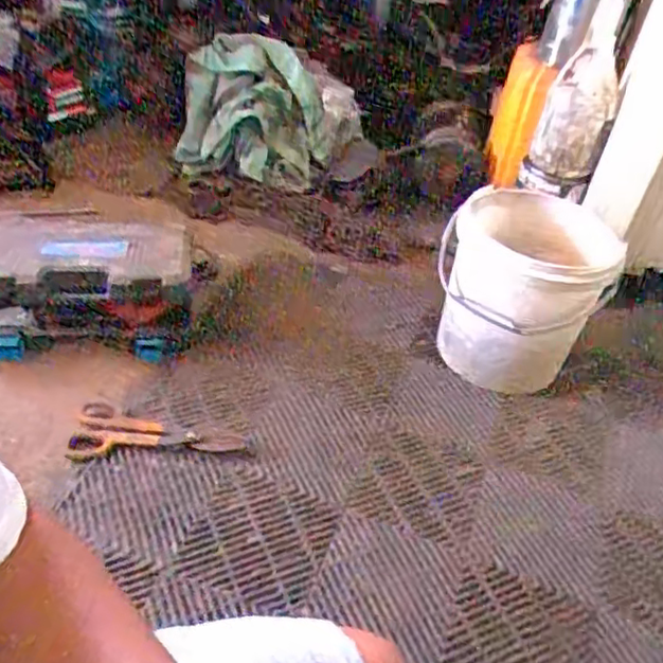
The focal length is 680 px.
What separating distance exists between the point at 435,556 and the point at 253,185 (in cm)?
99.1

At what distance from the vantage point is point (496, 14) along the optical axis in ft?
5.868

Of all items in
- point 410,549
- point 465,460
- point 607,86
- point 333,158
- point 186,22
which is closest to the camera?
point 410,549

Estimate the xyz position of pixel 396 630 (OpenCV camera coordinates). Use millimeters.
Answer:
(92, 423, 965)

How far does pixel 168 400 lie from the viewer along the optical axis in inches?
46.69

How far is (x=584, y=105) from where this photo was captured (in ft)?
4.788

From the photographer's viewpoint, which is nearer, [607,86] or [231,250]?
[607,86]

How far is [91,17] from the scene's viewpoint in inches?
63.73

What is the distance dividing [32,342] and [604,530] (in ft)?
3.350

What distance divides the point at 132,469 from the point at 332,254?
27.88 inches

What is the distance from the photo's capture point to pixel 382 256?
158.7 centimetres

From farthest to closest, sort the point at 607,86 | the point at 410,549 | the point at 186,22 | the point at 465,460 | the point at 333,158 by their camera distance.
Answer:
1. the point at 333,158
2. the point at 186,22
3. the point at 607,86
4. the point at 465,460
5. the point at 410,549

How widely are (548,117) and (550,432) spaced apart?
0.699 metres

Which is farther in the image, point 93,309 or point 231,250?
point 231,250

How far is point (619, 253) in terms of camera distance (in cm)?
124.9

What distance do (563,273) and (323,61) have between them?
3.238ft

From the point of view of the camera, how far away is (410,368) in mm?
1387

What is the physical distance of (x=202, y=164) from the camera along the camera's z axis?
5.538 feet

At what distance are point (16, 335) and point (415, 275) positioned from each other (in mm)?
826

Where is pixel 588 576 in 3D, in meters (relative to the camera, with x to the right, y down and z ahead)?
(0.392, 0.374, 1.041)

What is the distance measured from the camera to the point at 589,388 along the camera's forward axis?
4.085 ft

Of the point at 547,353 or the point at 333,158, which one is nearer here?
the point at 547,353

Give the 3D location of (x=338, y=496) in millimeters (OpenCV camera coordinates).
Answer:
(11, 266, 1103)
